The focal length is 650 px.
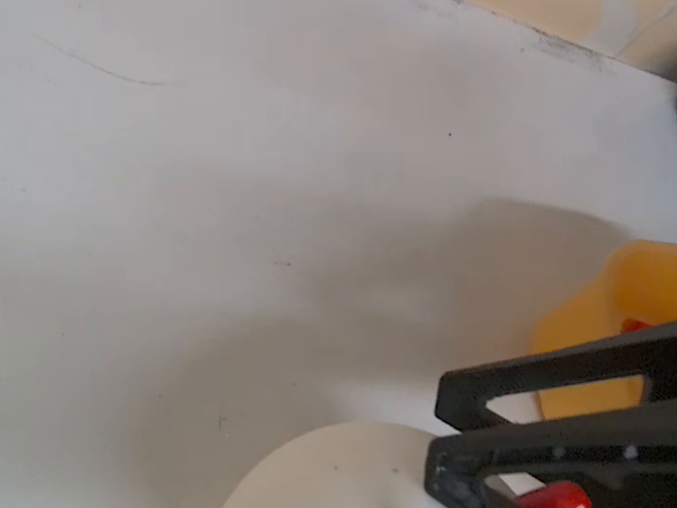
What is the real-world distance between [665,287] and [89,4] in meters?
0.35

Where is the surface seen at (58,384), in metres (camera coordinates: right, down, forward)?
(-0.112, 0.048, 0.242)

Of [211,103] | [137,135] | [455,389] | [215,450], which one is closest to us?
[455,389]

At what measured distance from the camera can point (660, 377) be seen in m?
0.21

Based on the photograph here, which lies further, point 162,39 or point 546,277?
point 546,277

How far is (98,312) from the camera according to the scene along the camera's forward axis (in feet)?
0.87

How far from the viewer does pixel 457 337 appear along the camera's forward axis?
365 millimetres

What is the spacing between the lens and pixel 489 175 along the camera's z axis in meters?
0.44

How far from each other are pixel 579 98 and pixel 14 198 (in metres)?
0.42

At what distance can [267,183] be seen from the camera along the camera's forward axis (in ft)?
1.13

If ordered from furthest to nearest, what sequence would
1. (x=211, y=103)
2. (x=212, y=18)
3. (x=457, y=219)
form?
1. (x=457, y=219)
2. (x=212, y=18)
3. (x=211, y=103)

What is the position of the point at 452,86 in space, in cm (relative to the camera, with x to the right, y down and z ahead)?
(7.1, -10.2, 46.3)

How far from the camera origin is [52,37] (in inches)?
12.43

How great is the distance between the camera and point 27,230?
0.866 feet

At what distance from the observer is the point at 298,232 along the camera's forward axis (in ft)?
1.12

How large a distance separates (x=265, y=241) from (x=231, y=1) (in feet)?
0.49

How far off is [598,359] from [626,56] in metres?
0.49

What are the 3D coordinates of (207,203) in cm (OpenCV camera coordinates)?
(-6.6, -2.3, 31.9)

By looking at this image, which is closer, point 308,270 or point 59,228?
point 59,228

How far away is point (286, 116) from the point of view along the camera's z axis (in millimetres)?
373

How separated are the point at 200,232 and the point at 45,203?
2.84 inches

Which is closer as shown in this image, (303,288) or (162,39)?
(303,288)

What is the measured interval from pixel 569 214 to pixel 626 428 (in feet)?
1.03
